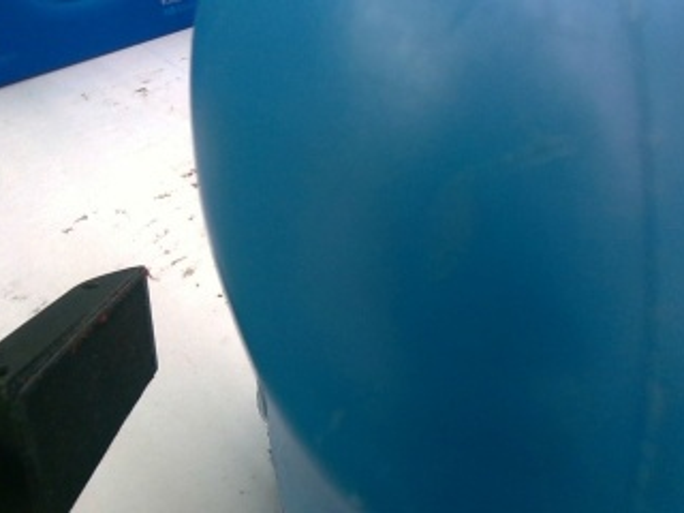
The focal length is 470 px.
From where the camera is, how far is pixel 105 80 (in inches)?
14.08

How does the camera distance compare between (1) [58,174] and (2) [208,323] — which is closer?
(2) [208,323]

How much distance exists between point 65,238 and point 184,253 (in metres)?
0.07

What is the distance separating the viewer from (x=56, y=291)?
0.710 ft

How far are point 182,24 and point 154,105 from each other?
13.8cm

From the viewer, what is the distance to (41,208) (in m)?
0.26

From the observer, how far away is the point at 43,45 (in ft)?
1.14

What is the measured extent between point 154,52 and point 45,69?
0.282ft

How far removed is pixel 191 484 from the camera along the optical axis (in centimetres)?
16.3

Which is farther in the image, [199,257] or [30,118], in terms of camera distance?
[30,118]

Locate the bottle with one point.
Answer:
(518, 257)

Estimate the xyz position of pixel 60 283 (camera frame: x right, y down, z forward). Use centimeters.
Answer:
(-13.6, 1.3, 22.1)

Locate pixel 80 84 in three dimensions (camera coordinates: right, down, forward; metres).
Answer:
(-0.203, -0.134, 0.353)

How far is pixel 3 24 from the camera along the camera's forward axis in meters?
0.32

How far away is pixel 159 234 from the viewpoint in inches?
9.67

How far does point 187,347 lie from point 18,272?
101 millimetres

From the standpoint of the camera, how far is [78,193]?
265 mm

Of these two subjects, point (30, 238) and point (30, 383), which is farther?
point (30, 238)
